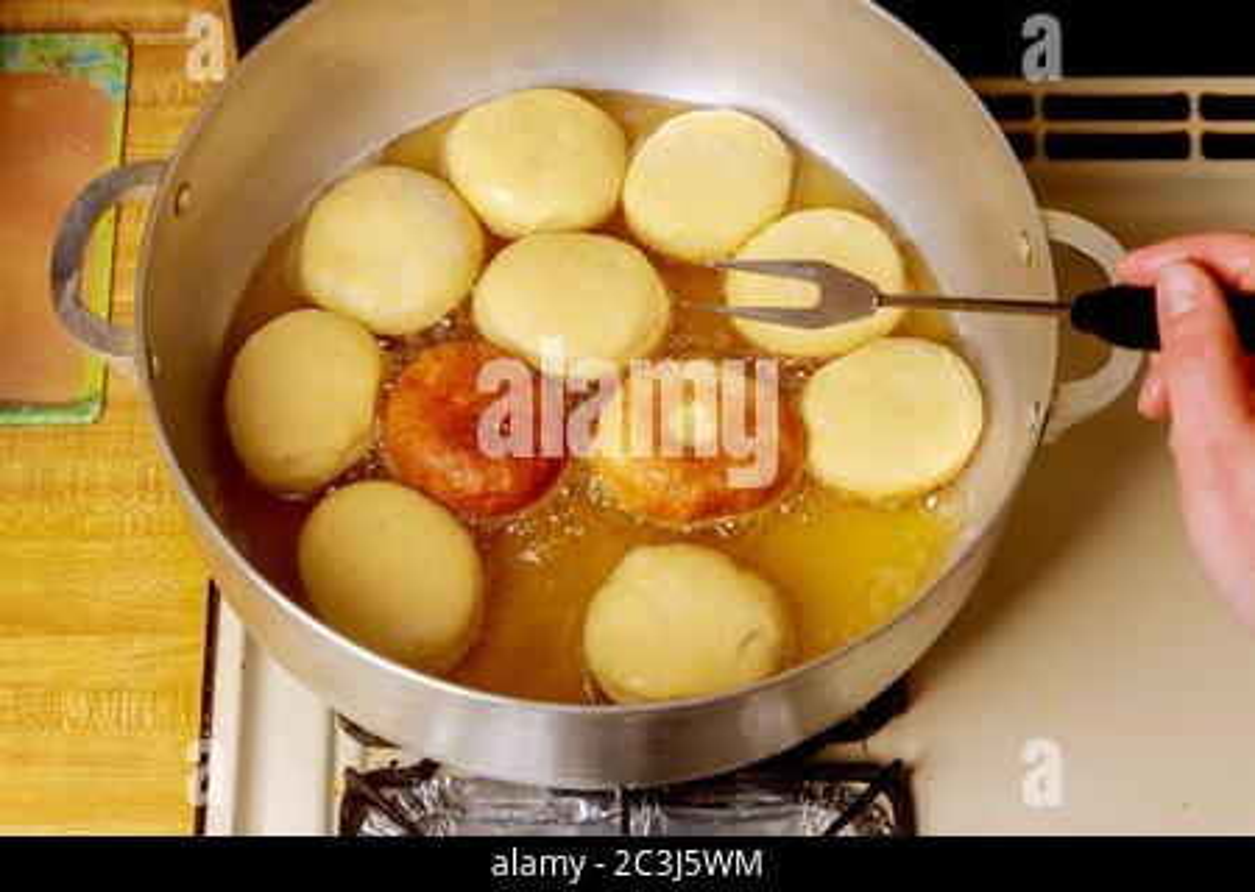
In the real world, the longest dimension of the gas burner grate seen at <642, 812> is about 23.2cm.
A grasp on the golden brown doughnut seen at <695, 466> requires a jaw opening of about 8.8cm.
